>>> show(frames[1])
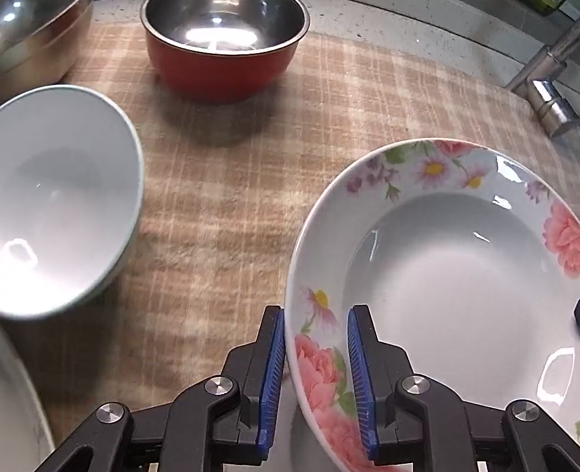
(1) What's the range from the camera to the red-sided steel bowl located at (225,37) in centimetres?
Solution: 24.1 cm
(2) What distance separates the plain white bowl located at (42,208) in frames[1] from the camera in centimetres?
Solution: 16.1 cm
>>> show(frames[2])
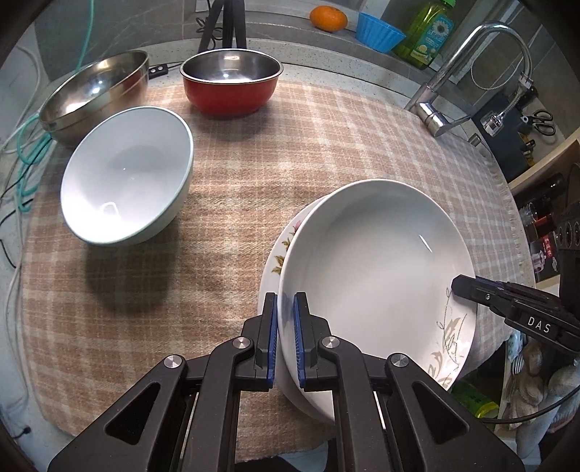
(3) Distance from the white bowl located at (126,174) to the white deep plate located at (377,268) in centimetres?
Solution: 21.5 cm
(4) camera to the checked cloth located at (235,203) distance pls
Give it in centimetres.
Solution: 18.7 cm
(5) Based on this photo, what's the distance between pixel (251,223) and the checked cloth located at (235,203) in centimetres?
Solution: 2.3 cm
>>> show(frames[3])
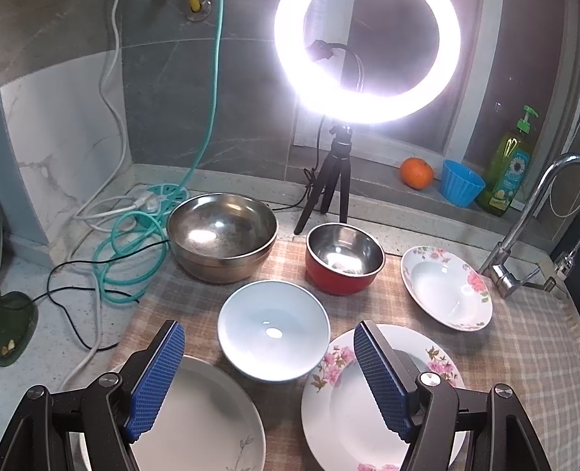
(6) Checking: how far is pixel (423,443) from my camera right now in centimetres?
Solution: 4.8 cm
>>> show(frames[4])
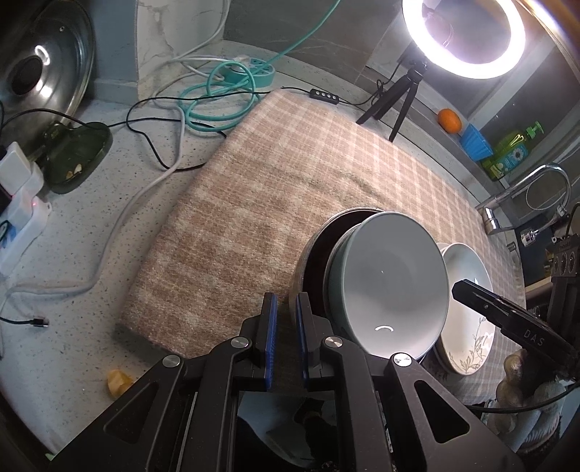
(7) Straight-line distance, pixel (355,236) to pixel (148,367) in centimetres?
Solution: 21.7 cm
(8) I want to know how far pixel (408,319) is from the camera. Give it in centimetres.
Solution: 13.4 cm
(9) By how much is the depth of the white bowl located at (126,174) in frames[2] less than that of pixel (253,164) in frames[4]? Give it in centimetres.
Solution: 11.2 cm
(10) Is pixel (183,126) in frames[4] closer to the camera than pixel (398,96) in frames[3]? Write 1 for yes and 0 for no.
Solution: 1
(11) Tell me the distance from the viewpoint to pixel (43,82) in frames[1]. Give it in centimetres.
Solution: 18.0 cm
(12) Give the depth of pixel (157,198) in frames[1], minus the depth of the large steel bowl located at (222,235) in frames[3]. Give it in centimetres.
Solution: -18.7 cm
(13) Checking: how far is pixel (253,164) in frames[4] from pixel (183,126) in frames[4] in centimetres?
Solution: 13.8 cm
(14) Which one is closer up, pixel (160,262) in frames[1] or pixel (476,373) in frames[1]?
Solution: pixel (476,373) in frames[1]
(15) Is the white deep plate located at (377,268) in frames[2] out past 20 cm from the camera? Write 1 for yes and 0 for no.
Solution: 0
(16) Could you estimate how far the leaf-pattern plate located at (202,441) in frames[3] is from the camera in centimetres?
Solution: 20.4 cm
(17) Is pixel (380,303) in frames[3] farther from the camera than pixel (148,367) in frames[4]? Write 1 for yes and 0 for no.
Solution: 1
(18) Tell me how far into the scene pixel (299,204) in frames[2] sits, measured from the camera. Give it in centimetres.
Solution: 20.1 cm
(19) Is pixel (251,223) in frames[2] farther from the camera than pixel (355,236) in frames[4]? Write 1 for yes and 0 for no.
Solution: 1
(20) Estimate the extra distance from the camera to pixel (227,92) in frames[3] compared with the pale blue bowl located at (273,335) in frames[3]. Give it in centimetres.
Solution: 16.7 cm
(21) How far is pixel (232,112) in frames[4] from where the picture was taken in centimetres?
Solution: 32.6 cm
